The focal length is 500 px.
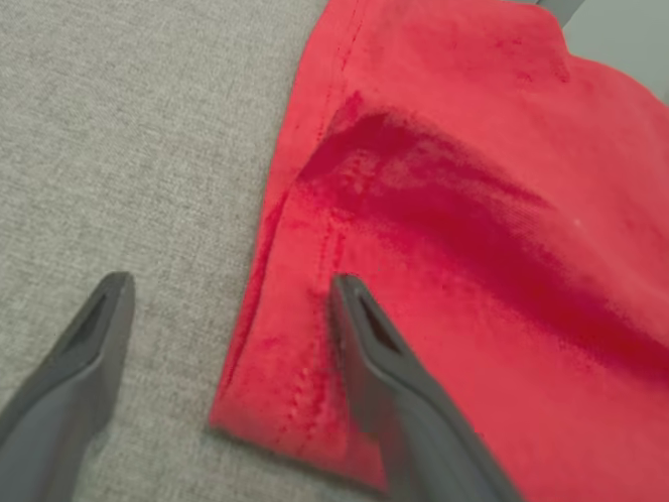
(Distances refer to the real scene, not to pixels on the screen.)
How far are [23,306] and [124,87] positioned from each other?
8.2cm

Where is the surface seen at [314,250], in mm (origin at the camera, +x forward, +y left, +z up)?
(126, 5, 0)

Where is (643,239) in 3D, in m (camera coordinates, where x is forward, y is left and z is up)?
(0.193, -0.104, 0.004)

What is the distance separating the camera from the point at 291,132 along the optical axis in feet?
0.501

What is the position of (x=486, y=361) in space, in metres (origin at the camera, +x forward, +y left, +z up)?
(0.127, -0.035, -0.026)

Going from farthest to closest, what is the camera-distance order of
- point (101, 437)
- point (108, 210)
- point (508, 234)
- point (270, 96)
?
1. point (270, 96)
2. point (508, 234)
3. point (108, 210)
4. point (101, 437)

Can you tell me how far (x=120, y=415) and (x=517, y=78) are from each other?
22.0 centimetres

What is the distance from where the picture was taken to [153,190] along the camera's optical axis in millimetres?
121

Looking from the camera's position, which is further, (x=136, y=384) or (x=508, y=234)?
(x=508, y=234)

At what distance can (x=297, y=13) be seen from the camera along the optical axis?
0.220m

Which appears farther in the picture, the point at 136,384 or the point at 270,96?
the point at 270,96

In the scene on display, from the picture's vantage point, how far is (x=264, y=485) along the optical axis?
92 millimetres

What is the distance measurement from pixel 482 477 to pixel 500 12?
0.743 feet

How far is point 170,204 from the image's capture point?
121 mm

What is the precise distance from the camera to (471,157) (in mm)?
130

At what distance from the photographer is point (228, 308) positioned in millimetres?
110

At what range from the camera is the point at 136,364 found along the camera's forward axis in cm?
9.3

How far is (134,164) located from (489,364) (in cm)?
10.2

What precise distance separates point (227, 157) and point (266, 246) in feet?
0.115

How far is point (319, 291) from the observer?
4.68 inches

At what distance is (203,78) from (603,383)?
144 millimetres

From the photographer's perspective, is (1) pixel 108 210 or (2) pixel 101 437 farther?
(1) pixel 108 210

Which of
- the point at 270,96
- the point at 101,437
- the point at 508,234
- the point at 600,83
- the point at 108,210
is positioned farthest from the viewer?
the point at 600,83
